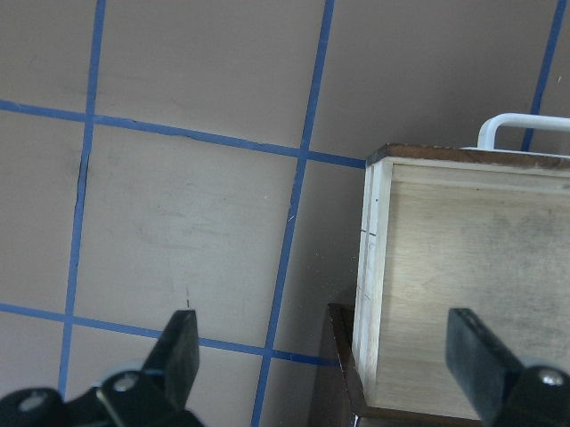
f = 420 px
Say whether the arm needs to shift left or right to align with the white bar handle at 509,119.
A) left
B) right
B)
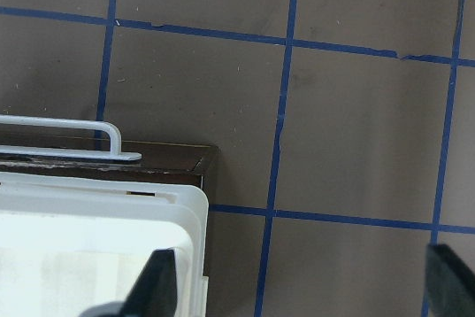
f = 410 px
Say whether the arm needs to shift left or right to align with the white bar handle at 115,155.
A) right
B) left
B)
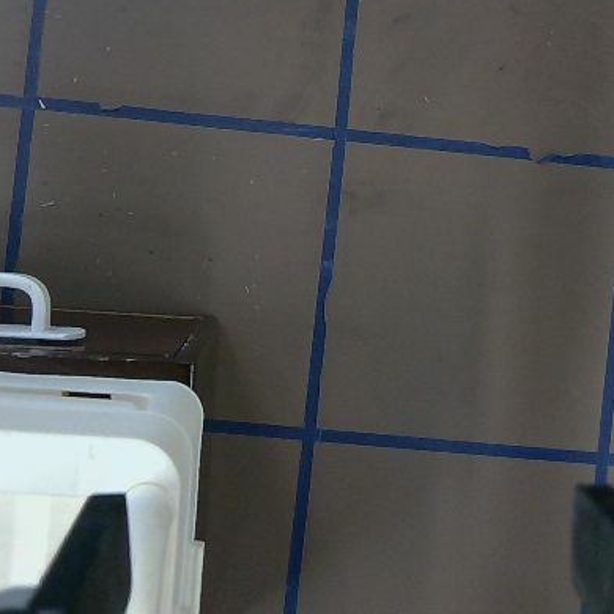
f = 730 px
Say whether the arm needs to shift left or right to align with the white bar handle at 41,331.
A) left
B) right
A)
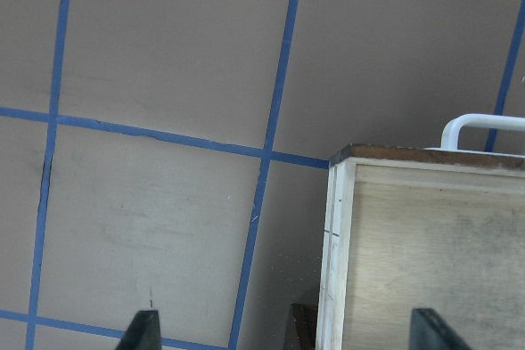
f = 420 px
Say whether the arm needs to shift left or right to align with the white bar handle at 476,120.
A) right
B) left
A)
